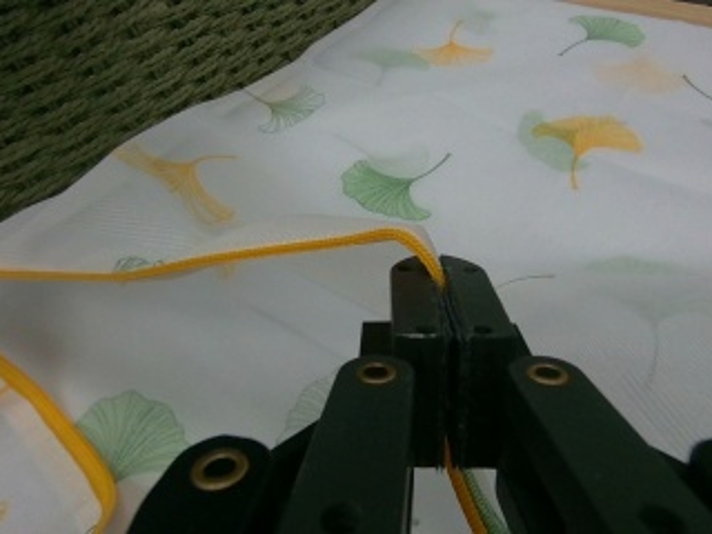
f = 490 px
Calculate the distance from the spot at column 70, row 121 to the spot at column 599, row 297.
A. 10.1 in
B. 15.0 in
A
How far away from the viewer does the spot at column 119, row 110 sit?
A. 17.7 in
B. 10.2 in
B
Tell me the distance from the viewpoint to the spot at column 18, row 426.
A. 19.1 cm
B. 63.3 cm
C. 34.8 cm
A
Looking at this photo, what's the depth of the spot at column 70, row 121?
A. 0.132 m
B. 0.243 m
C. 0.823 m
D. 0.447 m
B
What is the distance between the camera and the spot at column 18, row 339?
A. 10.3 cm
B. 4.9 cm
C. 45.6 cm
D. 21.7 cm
D
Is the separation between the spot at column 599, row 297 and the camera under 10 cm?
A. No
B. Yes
A
